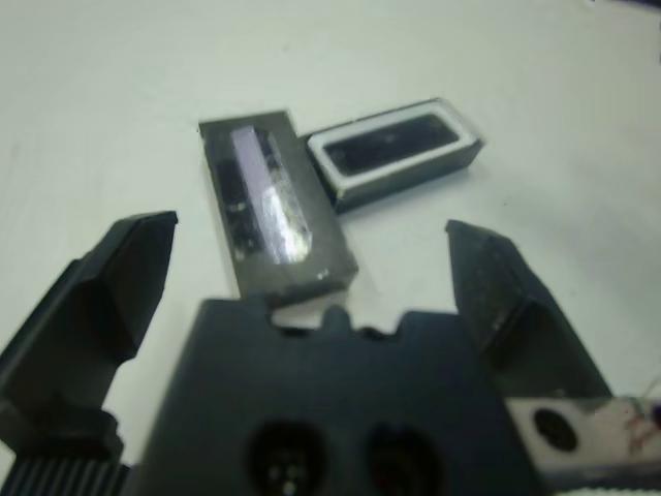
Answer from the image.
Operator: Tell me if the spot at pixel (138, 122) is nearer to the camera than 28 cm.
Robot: yep
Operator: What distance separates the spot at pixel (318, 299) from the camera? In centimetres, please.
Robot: 15.1 cm
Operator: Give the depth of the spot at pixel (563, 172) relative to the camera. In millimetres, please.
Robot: 212 mm
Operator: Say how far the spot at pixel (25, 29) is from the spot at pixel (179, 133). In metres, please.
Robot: 0.192 m
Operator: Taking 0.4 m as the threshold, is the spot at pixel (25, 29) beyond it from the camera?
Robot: nope
